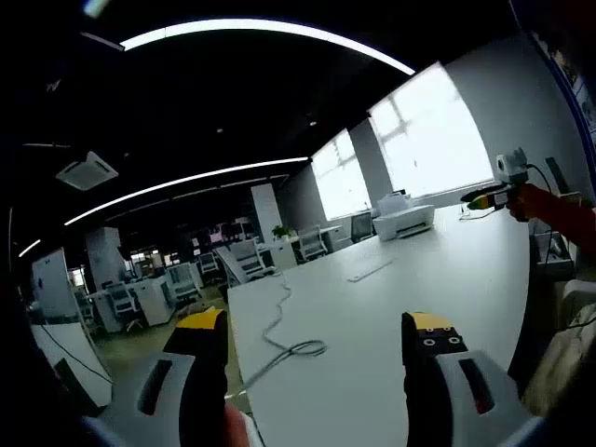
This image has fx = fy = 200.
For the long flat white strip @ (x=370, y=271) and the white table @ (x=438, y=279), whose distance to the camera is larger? I'd go with the long flat white strip.
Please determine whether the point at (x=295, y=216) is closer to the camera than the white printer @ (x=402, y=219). no
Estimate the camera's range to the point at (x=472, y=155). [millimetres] Looks like 1782 millimetres.
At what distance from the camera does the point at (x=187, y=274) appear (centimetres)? It's about 279 centimetres away.
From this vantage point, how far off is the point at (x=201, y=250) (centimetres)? It's about 469 centimetres away.
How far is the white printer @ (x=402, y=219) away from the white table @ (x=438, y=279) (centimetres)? They're about 80 centimetres apart.
